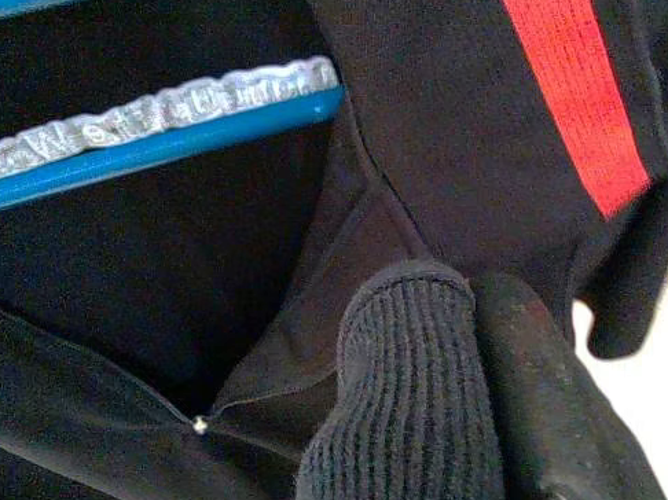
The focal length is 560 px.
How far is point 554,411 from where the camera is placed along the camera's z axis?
0.06 metres

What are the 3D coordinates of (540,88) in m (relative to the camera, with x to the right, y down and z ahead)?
(0.046, -0.036, 0.121)

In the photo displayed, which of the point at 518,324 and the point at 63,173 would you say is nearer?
the point at 518,324

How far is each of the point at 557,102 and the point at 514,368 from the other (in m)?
0.08

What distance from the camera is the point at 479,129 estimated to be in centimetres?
12.8

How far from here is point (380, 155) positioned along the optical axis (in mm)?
146

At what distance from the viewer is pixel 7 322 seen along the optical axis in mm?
192

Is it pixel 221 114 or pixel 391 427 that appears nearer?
pixel 391 427

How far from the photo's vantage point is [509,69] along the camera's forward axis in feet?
0.40

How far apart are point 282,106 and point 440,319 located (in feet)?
0.38

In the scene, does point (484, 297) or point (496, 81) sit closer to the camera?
point (484, 297)

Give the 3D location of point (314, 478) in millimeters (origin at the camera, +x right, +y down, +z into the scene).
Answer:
(-2, 26, 63)

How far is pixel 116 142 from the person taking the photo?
0.16 m

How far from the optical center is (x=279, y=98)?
171 millimetres

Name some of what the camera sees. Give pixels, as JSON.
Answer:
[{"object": "blue hanger", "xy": [135, 149]}]

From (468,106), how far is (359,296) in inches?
2.60

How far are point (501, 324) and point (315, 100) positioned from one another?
11.3cm

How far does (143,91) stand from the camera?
6.46 inches
